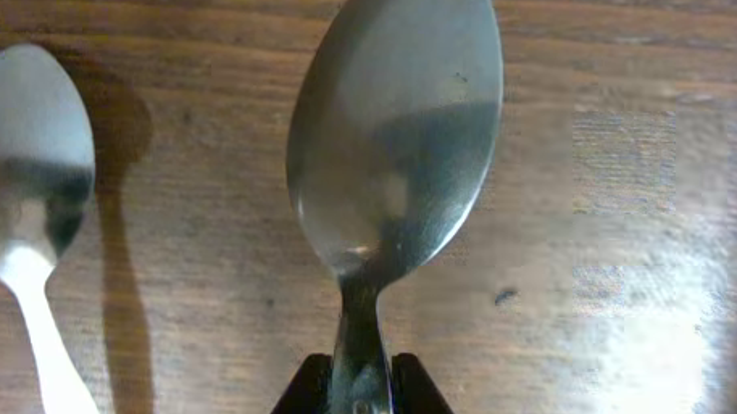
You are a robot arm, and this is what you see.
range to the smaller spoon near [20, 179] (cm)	9.3
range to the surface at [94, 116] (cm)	10.1
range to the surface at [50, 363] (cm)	12.0
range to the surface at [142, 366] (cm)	12.2
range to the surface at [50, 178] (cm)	9.4
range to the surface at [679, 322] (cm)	11.6
